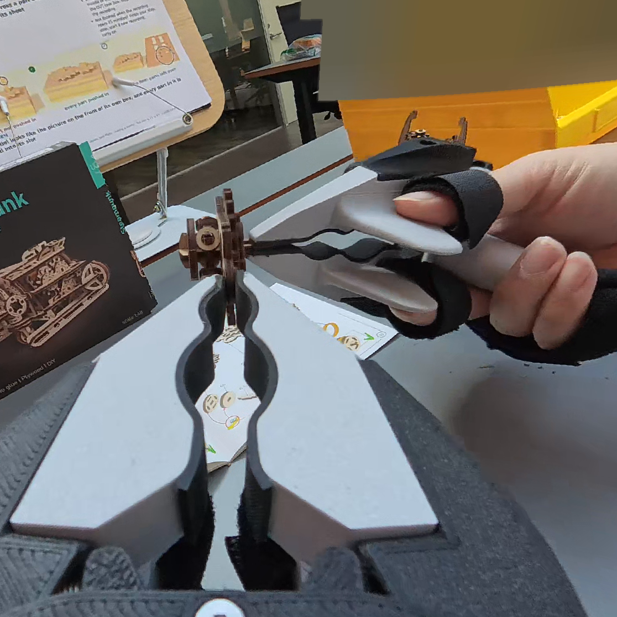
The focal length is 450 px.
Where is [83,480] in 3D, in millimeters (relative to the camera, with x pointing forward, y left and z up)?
(65, 36, -28)

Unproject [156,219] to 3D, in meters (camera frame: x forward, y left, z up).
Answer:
(0.662, 0.241, 0.137)

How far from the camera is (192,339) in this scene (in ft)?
0.325

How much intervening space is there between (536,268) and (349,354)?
118 millimetres

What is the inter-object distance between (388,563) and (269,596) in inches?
0.70

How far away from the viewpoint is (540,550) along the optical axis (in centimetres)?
6.7

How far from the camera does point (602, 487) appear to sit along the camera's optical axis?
22.0 cm

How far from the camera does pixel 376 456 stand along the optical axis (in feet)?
0.252

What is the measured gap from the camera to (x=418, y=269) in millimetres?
212

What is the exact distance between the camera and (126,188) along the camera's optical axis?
14.319 feet

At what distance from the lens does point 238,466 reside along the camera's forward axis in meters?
0.255

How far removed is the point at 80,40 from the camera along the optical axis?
1.533 feet

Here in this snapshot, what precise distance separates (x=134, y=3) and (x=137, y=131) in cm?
15.0

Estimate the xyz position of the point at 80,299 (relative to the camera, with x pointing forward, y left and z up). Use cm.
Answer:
(37.5, 20.9, 0.7)

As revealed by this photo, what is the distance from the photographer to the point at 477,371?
0.291 meters
